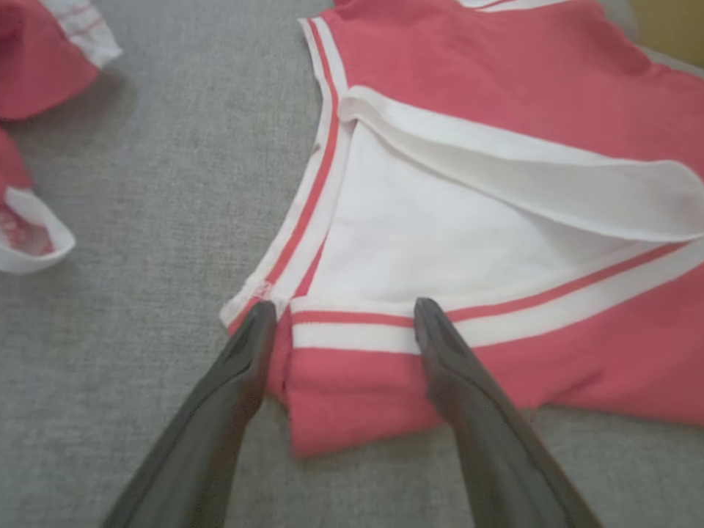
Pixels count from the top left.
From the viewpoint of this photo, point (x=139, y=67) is 14 cm away.
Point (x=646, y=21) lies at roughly 55 cm from the camera.
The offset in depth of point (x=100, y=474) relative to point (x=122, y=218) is -3 cm.
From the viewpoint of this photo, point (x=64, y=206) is 11 cm away.
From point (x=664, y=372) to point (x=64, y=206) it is 20 cm.
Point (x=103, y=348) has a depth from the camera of 9 cm.
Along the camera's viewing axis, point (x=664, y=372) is 12 cm out.
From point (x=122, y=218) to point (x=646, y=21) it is 78 cm.
